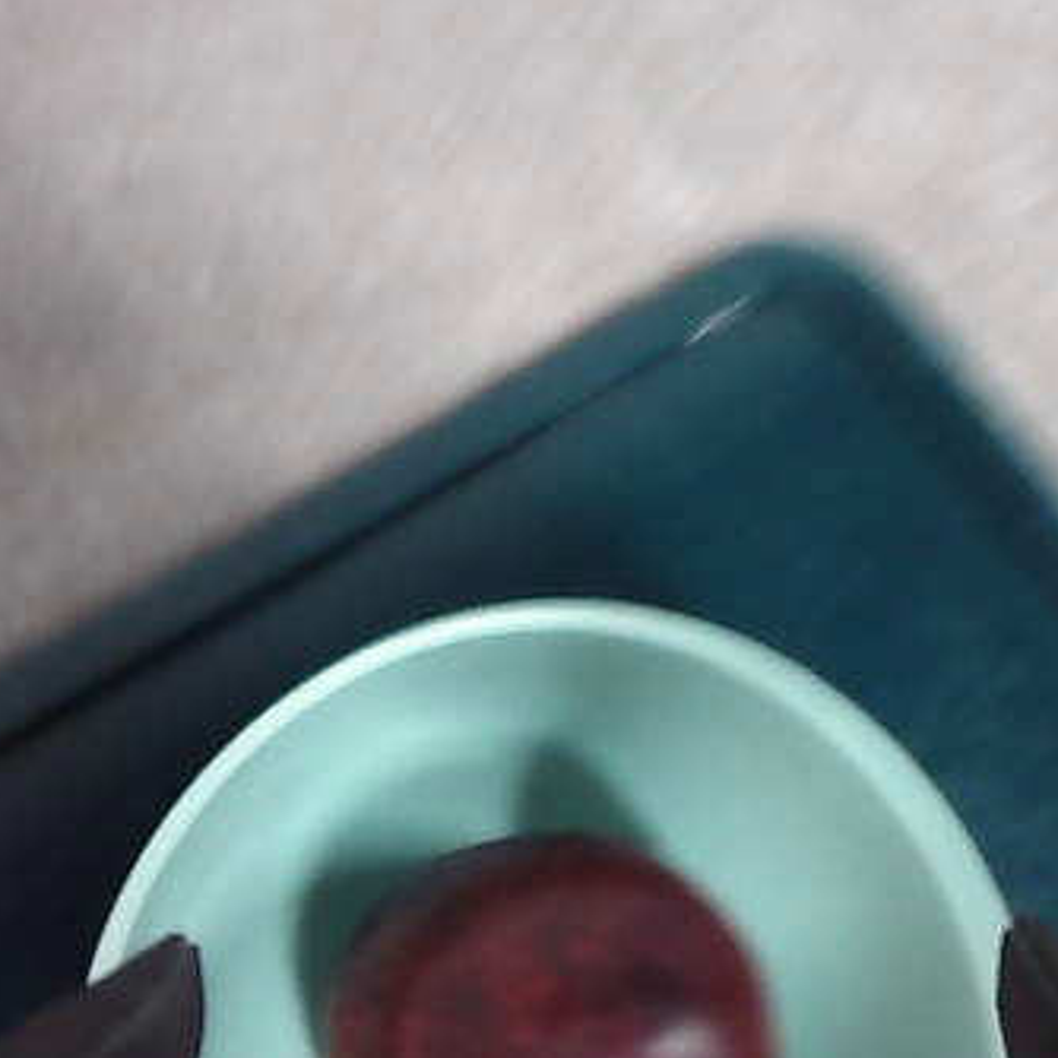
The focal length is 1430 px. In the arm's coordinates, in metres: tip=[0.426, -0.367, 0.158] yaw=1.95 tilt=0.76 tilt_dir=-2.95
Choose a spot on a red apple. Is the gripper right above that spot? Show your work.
Red apple: at (552, 1034)
Going straight down, the gripper lands at: (519, 1056)
Error right in the picture ≈ 0.004 m
Error up in the picture ≈ 0.003 m
Picture right, in the arm's axes = (cos(yaw), sin(yaw)) = (cos(1.95), sin(1.95)) = (-0.370, 0.929)
Picture up, in the arm's axes = (-sin(yaw), cos(yaw)) = (-0.929, -0.370)
Move = error right × picture right + error up × picture up = 0.004 × (-0.370, 0.929) + 0.003 × (-0.929, -0.370) = (-0.004, 0.003) m
Goal = tip + move = (0.426, -0.367) + (-0.004, 0.003) = (0.422, -0.364) m
Length of the move = √((-0.004)² + 0.003²) = 0.005 m
Lined up (within 0.02 m)? 0.005 < 0.02, so yes
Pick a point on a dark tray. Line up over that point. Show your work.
Dark tray: at (749, 454)
Going straight down, the gripper lands at: (519, 1056)
Error right in the picture ≈ 0.047 m
Error up in the picture ≈ 0.115 m
Picture right, in the arm's axes = (cos(yaw), sin(yaw)) = (cos(1.95), sin(1.95)) = (-0.370, 0.929)
Picture up, in the arm's axes = (-sin(yaw), cos(yaw)) = (-0.929, -0.370)
Move = error right × picture right + error up × picture up = 0.047 × (-0.370, 0.929) + 0.115 × (-0.929, -0.370) = (-0.124, 0.001) m
Goal = tip + move = (0.426, -0.367) + (-0.124, 0.001) = (0.302, -0.366) m
Length of the move = √((-0.124)² + 0.001²) = 0.124 m
Lined up already (within 0.02 m)? 0.124 ≥ 0.02, so no
